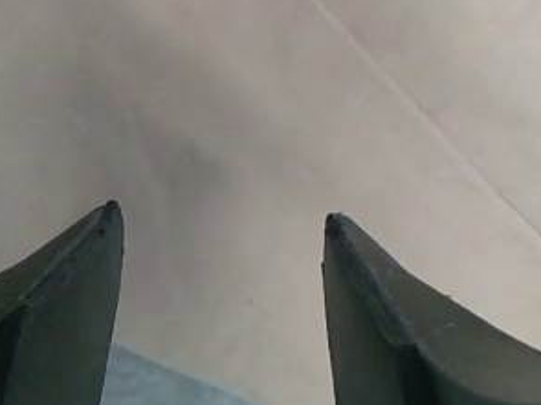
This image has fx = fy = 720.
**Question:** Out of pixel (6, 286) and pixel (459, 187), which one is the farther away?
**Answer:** Pixel (459, 187).

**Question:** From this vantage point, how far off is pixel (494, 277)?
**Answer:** 31.3 cm.

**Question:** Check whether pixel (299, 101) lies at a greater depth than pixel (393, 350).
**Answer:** Yes.

